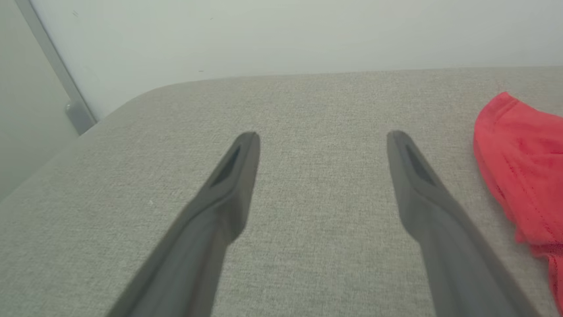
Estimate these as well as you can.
Depth order question: does the spot at (306, 99) come after the spot at (233, 187) going away from the camera? Reply YES or NO. YES
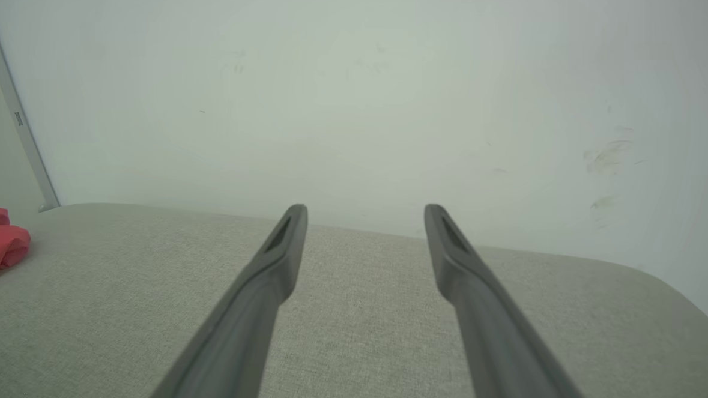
Depth order question: does the spot at (580, 358) come after the spot at (557, 185) going away from the camera? Reply YES or NO. NO
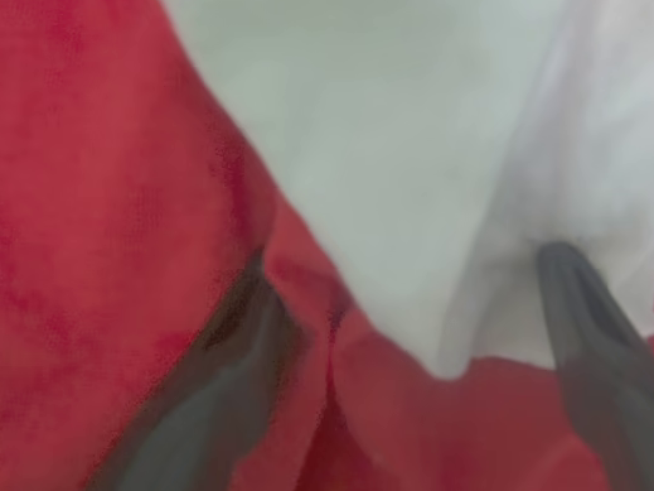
Depth order question: does the spot at (620, 359) come after the spot at (34, 431) going away from the camera? Reply YES or NO. NO
